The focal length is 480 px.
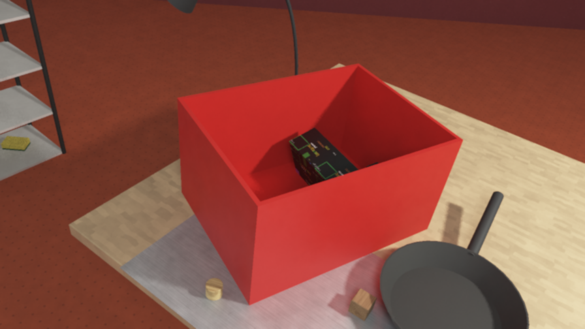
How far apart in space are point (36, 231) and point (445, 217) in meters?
1.43

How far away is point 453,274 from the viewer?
34.09 inches

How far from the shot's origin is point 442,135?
2.794ft

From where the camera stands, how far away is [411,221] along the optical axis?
90.1 centimetres

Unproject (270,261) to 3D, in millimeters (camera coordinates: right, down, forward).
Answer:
(-33, 148, 730)

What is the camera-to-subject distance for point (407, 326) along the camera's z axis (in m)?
0.77

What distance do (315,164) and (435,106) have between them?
0.59 metres

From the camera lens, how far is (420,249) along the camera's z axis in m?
0.86

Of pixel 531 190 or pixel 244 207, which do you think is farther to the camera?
pixel 531 190

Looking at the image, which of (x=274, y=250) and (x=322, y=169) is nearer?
(x=274, y=250)

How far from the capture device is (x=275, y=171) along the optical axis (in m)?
1.04

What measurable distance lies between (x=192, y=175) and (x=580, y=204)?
85.7 centimetres

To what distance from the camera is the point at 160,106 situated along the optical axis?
2.43m

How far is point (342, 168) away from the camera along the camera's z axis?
910 millimetres

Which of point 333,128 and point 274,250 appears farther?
point 333,128

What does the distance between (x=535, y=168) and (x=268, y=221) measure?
2.651ft

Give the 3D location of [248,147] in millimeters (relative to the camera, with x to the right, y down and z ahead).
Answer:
(-90, -35, 978)

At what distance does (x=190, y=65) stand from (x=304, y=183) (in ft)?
6.53

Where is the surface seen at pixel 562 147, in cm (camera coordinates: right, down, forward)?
(143.5, -8.8, 253.7)

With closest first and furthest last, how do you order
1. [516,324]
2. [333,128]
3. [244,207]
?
1. [244,207]
2. [516,324]
3. [333,128]

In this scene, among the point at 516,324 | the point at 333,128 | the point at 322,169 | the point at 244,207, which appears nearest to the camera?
the point at 244,207

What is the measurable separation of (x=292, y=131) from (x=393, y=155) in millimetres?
217

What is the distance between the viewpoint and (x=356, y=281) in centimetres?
83.4
